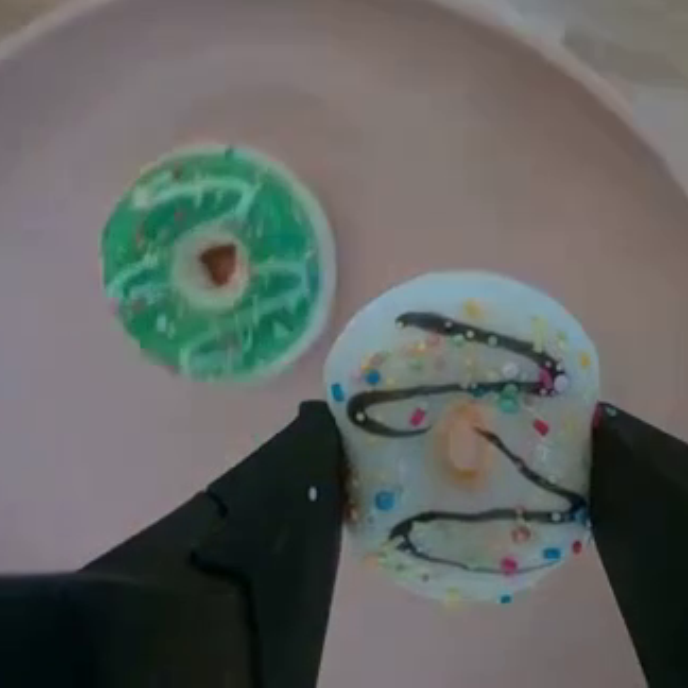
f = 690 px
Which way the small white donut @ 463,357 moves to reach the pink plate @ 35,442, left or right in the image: left.
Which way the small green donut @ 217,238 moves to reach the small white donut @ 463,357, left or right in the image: right.
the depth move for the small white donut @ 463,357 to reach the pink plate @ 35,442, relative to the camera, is farther
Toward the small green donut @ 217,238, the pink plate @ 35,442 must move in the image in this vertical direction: up.
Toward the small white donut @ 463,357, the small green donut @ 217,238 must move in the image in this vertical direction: down.
